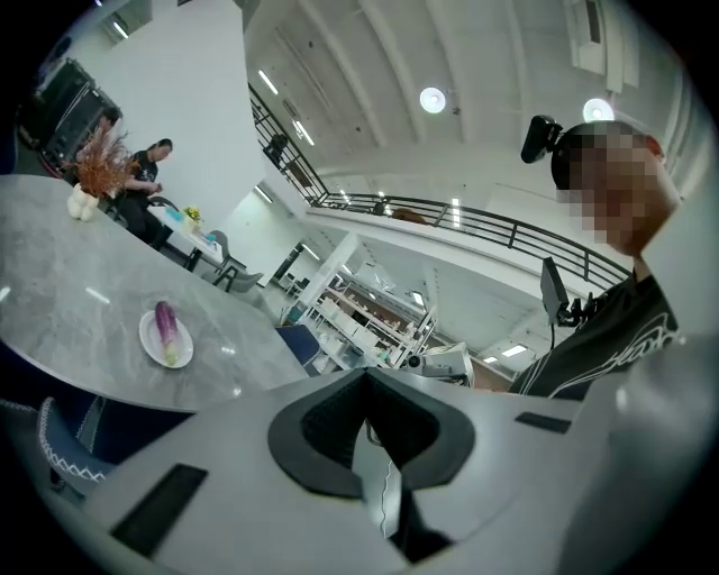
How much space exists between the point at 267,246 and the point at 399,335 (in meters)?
5.37

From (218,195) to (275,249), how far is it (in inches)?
145.12

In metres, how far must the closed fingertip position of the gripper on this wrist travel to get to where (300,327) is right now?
0.93

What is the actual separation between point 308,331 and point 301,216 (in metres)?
4.78

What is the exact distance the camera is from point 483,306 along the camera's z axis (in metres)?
3.16

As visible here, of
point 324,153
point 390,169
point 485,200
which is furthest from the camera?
point 324,153

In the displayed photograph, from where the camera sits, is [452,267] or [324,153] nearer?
[452,267]

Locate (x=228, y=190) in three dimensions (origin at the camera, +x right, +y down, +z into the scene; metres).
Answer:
(-2.236, -1.572, 2.176)

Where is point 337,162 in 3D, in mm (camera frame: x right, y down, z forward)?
(-1035, -4992, 6014)

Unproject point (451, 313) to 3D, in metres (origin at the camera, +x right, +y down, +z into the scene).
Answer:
(2.475, 0.828, 4.438)

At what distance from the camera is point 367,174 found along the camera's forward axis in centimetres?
540.1

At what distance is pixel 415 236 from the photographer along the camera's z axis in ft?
9.10

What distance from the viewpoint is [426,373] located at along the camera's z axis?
0.21 m

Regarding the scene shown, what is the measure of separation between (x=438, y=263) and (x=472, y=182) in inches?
138.76

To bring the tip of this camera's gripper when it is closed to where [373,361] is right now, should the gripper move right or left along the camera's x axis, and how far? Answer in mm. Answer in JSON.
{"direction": "right", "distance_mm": 138}

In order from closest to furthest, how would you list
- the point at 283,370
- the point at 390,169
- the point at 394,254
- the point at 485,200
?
the point at 283,370, the point at 394,254, the point at 485,200, the point at 390,169

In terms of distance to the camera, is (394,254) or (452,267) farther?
(394,254)

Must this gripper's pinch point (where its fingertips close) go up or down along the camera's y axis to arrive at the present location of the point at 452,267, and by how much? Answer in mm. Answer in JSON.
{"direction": "up", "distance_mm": 302}

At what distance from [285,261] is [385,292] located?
4853 mm

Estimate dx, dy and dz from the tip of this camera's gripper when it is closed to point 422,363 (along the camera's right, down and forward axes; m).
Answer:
(0.078, 0.059, 0.113)

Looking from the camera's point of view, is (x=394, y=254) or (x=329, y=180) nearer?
(x=394, y=254)

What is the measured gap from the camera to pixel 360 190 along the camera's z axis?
22.556 feet

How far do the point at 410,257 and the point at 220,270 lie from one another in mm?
3123

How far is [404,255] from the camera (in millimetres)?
3035

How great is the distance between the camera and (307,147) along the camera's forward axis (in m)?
5.70

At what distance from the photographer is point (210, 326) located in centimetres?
42.4

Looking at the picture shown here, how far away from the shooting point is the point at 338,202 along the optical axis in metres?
4.88
